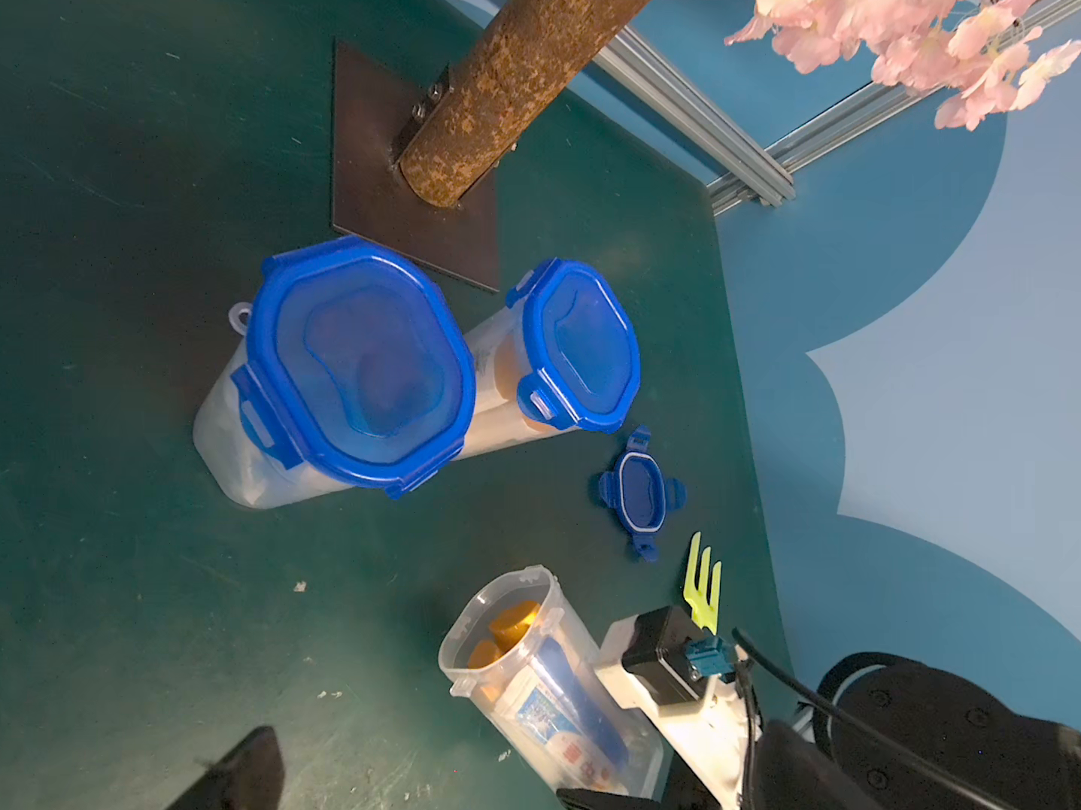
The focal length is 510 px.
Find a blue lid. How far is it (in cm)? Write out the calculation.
Position in the image: (356, 377)
Opposite edges: (246, 331), (473, 395)
Span in the image = √((473 − 246)² + (395 − 331)²) = 236 px
True span ≈ 8.3 cm
Distance = focal length × true span / span in the image = 510 × 8.3 / 236 = 17.9 cm
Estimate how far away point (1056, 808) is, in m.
0.16
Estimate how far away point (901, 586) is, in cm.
61.7
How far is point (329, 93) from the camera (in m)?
0.35
